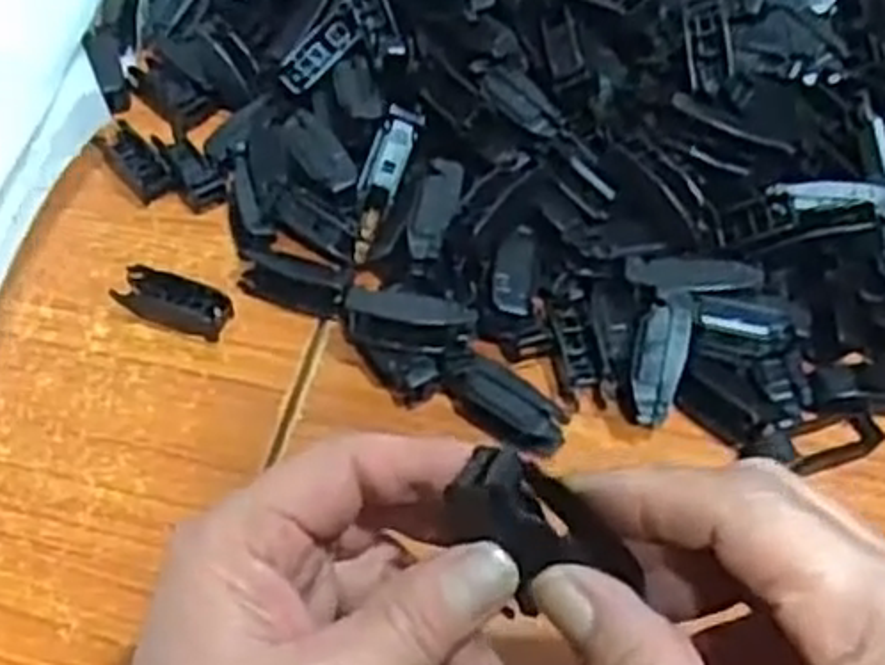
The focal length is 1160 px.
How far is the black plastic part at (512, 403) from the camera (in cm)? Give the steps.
Edges: (445, 362), (563, 442)
True size ≈ 5.3 cm
Size in the image = sqrt((563 - 445)^2 + (442 - 362)^2) = 143 px
Depth = focal length * true size / size in the image = 1160 * 5.3 / 143 = 43.0 cm
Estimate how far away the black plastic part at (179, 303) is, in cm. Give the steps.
Edges: (111, 289), (224, 327)
True size ≈ 4.8 cm
Size in the image = sqrt((224 - 111)^2 + (327 - 289)^2) = 119 px
Depth = focal length * true size / size in the image = 1160 * 4.8 / 119 = 46.8 cm
